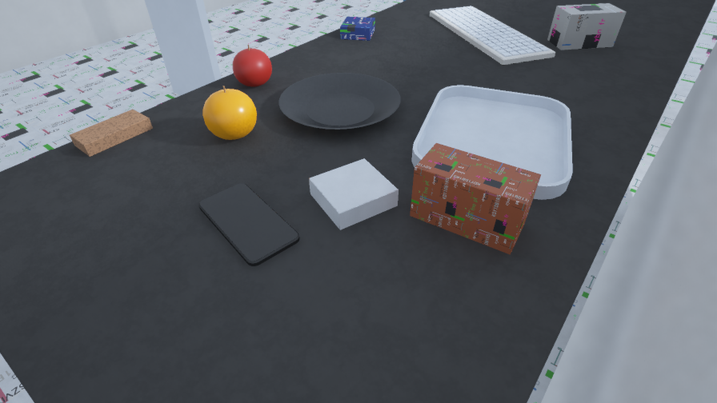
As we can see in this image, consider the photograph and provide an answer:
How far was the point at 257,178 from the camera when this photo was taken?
1.972ft

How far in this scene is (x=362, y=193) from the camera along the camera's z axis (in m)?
0.529

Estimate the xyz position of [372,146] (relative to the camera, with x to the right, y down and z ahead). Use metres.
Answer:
(0.022, -0.086, 0.661)

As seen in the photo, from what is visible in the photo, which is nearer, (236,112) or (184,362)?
(184,362)

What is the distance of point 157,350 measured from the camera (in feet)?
1.306

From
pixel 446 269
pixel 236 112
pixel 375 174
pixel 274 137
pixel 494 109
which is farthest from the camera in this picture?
pixel 494 109

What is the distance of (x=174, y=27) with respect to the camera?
220.8 centimetres

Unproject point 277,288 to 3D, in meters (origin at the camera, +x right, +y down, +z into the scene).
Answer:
(-0.087, 0.093, 0.452)

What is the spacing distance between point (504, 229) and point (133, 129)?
589 millimetres

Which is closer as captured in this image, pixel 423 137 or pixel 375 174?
pixel 375 174

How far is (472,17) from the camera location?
1.085 meters

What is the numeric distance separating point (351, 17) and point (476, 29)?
30.8 centimetres

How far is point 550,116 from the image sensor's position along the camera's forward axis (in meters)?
0.722

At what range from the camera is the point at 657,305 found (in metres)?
0.355

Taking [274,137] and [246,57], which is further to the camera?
[246,57]

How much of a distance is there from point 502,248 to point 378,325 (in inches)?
6.90

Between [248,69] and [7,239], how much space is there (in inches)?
17.88

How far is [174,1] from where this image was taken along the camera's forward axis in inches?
82.15

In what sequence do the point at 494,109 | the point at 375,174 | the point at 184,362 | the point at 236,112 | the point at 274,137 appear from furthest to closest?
1. the point at 494,109
2. the point at 274,137
3. the point at 236,112
4. the point at 375,174
5. the point at 184,362

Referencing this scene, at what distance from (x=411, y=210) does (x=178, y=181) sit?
332mm

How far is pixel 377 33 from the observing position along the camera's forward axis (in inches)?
41.34

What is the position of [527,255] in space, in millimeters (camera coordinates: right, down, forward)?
(195, 62, 485)

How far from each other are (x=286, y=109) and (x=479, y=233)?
1.295ft
